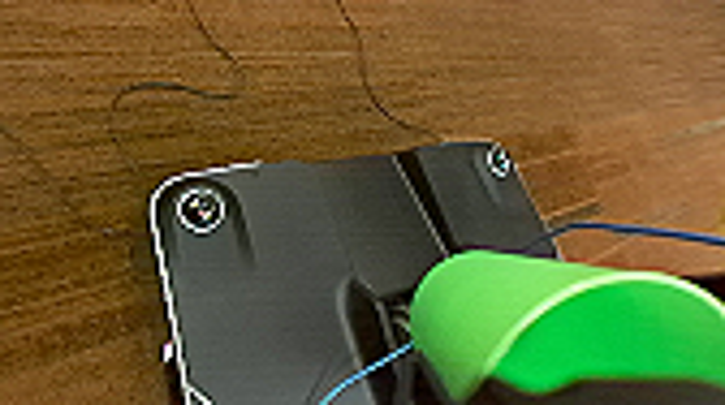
proximity winner the surface at 489,101 vs the surface at 79,230: The surface at 79,230
the surface at 217,286 depth estimate: 46.6 centimetres
camera-to-surface at 110,122 distance: 71.6 centimetres
camera range to the surface at 127,84: 76.2 centimetres
closest between the surface at 416,66 and the surface at 485,170: The surface at 485,170
true distance the surface at 127,84 to the surface at 110,122: 9.7 centimetres
